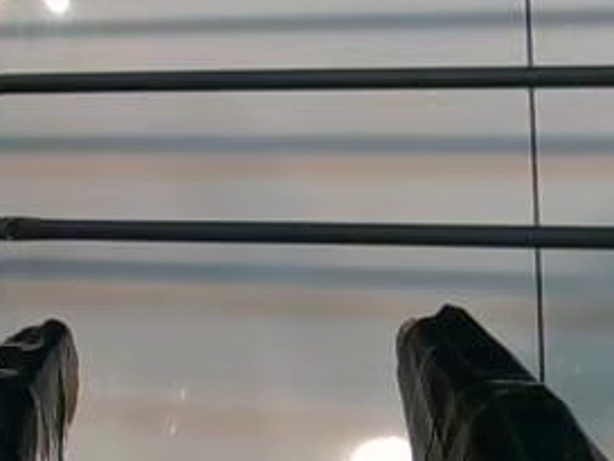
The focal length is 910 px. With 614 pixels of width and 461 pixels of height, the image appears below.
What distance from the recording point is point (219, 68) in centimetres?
75.7

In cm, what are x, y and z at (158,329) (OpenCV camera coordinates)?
(-11.7, 7.7, 69.3)

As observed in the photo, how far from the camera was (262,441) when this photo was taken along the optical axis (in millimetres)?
670

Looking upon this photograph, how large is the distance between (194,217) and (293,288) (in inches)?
3.84

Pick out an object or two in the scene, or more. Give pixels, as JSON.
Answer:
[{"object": "bottom bars", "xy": [329, 79]}]

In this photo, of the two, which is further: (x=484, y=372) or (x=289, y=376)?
(x=289, y=376)

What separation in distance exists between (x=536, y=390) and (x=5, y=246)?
2.240ft

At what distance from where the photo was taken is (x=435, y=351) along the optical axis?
10.0 centimetres

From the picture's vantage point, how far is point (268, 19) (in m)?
0.768

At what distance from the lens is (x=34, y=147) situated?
2.421 ft

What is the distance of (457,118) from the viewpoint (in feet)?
2.418

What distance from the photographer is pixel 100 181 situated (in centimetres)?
72.8

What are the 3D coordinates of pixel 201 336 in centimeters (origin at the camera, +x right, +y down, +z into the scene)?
(-8.3, 8.2, 69.2)

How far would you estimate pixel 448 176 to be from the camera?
72.4 cm

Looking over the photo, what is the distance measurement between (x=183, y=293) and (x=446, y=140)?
23.7cm

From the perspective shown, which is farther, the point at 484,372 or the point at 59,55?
the point at 59,55

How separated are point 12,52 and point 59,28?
4.7 centimetres

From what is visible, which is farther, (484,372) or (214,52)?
(214,52)
